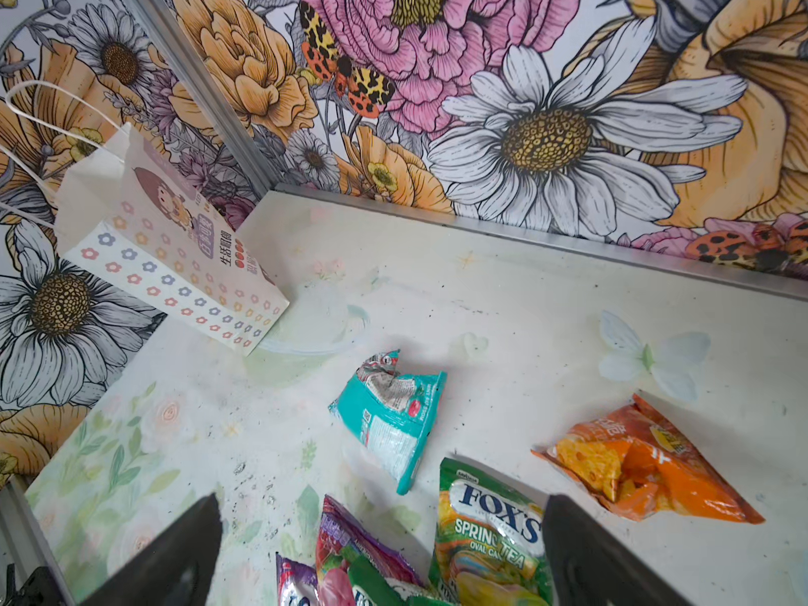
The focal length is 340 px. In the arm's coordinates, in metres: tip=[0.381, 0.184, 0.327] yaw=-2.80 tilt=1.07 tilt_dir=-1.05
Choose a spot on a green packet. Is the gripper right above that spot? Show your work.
Green packet: pixel (488, 569)
Where the gripper would land: (470, 544)
Offset right in the image ≈ 0.013 m
Offset up in the image ≈ -0.017 m
Image right, in the arm's axes = (cos(yaw), sin(yaw)) = (cos(-2.80), sin(-2.80)) = (-0.942, -0.335)
Image up, in the arm's axes = (-sin(yaw), cos(yaw)) = (0.335, -0.942)
Move = offset right × image right + offset up × image up = 0.013 × (-0.942, -0.335) + (-0.017) × (0.335, -0.942) = (-0.018, 0.012) m
New position = tip + move = (0.381, 0.184) + (-0.018, 0.012) = (0.363, 0.196) m
Length of the move = √((-0.018)² + 0.012²) = 0.022 m
Lined up (within 0.02 m)? 0.022 ≥ 0.02, so no
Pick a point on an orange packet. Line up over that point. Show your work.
Orange packet: pixel (625, 455)
Where the gripper would land: (470, 544)
Offset right in the image ≈ 0.139 m
Offset up in the image ≈ 0.057 m
Image right, in the arm's axes = (cos(yaw), sin(yaw)) = (cos(-2.80), sin(-2.80)) = (-0.942, -0.335)
Image up, in the arm's axes = (-sin(yaw), cos(yaw)) = (0.335, -0.942)
Move = offset right × image right + offset up × image up = 0.139 × (-0.942, -0.335) + 0.057 × (0.335, -0.942) = (-0.112, -0.100) m
New position = tip + move = (0.381, 0.184) + (-0.112, -0.100) = (0.269, 0.084) m
Length of the move = √((-0.112)² + (-0.100)²) = 0.150 m
Lined up before moving (within 0.02 m)? 0.150 ≥ 0.02, so no
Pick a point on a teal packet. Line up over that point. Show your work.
Teal packet: pixel (387, 405)
Where the gripper would land: (470, 544)
Offset right in the image ≈ -0.072 m
Offset up in the image ≈ 0.124 m
Image right, in the arm's axes = (cos(yaw), sin(yaw)) = (cos(-2.80), sin(-2.80)) = (-0.942, -0.335)
Image up, in the arm's axes = (-sin(yaw), cos(yaw)) = (0.335, -0.942)
Move = offset right × image right + offset up × image up = -0.072 × (-0.942, -0.335) + 0.124 × (0.335, -0.942) = (0.109, -0.093) m
New position = tip + move = (0.381, 0.184) + (0.109, -0.093) = (0.490, 0.091) m
Length of the move = √(0.109² + (-0.093)²) = 0.143 m
Lined up before moving (within 0.02 m)? 0.143 ≥ 0.02, so no
